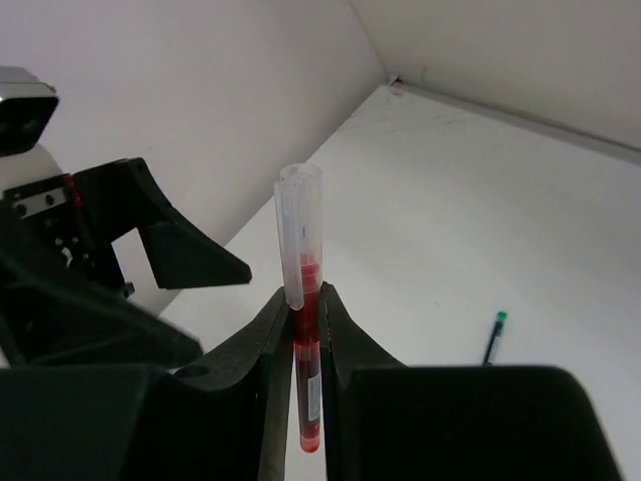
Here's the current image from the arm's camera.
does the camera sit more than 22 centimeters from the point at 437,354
yes
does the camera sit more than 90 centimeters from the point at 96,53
no
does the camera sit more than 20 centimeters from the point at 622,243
yes
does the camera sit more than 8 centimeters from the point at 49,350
yes
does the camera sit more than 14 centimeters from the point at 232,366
no
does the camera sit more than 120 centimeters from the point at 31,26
no
